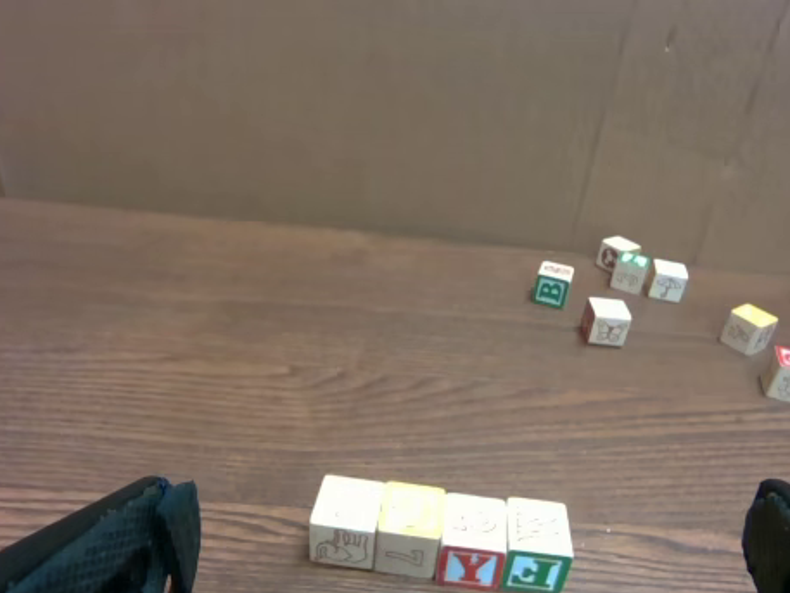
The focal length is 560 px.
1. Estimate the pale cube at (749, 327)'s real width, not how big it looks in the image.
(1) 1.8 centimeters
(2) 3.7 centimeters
(2) 3.7 centimeters
